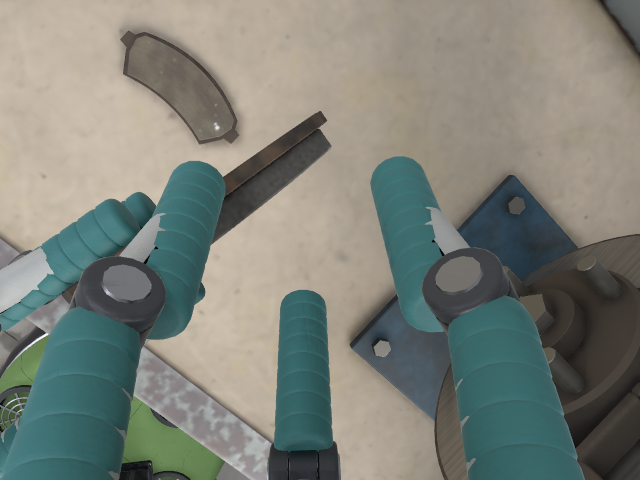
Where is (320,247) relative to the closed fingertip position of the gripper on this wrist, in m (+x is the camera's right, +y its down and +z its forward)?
(0.006, 0.003, 0.332)

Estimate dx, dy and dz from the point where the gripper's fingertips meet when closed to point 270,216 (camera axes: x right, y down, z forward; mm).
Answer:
(-38, -24, 318)

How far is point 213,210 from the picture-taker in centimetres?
11.6

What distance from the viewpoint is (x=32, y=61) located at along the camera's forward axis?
1.284 feet

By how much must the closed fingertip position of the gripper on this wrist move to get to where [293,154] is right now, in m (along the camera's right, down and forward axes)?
(-0.004, -0.032, 0.044)

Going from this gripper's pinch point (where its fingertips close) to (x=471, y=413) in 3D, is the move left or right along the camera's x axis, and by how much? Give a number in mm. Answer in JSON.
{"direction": "right", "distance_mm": 26}

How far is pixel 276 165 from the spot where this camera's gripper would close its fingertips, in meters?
0.047

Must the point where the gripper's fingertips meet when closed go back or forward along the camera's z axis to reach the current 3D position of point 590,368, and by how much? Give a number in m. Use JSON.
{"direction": "forward", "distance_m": 0.156}

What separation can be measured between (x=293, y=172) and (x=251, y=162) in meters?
0.018

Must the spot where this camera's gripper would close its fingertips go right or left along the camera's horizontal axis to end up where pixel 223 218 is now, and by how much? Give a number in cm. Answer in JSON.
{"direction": "left", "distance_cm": 2.4}

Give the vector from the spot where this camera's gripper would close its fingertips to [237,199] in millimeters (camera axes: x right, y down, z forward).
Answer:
(-20, -16, 26)

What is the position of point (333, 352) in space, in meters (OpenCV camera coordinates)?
(0.013, 0.106, 0.483)

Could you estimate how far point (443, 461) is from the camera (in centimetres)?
36.6

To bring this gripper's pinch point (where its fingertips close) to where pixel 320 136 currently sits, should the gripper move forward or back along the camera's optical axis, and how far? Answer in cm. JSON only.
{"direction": "forward", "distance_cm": 6.0}

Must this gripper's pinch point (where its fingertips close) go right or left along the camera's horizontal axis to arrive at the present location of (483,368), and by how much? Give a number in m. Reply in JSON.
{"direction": "right", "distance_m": 0.028}

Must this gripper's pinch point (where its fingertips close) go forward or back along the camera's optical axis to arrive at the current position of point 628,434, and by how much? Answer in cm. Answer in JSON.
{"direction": "forward", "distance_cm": 13.9}

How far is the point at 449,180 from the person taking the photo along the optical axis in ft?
1.548

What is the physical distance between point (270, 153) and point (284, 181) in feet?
0.033

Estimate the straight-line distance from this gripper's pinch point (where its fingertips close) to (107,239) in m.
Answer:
0.054

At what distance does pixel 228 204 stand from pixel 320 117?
0.191ft
